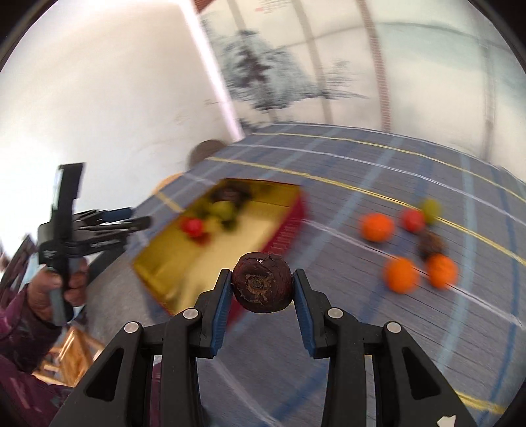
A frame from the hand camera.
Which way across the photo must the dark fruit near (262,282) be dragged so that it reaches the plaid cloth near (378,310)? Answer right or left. right
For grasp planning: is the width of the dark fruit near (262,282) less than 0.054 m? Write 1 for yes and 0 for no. 1
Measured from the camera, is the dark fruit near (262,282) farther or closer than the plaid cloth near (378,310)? closer
